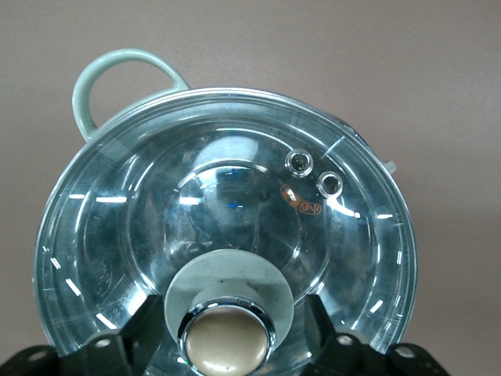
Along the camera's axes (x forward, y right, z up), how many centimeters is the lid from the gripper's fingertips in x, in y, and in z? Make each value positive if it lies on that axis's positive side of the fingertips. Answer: (4.9, -8.3, 3.8)
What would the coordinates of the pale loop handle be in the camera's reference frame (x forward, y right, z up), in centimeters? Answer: (17.5, -8.1, 7.7)
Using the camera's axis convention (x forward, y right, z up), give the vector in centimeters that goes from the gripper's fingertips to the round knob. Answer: (-2.6, -0.1, -0.7)
